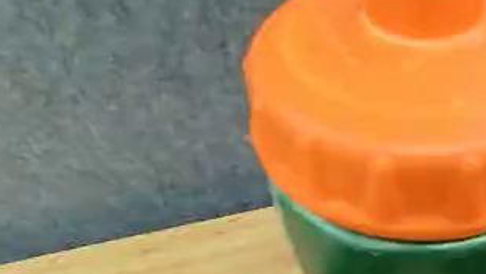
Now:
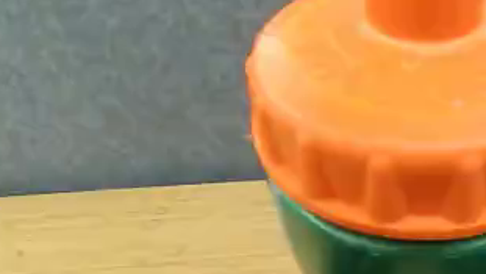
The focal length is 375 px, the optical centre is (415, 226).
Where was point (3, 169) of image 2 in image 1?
out of view
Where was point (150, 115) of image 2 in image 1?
out of view
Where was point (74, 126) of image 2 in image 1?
out of view
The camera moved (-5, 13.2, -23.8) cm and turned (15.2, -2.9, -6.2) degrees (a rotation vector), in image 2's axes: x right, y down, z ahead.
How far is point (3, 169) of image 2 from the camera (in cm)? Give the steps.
In image 1: out of view, so can't triangulate
Depth: about 48.2 cm
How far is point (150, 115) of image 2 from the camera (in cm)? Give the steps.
In image 1: out of view, so can't triangulate
Depth: about 47.0 cm
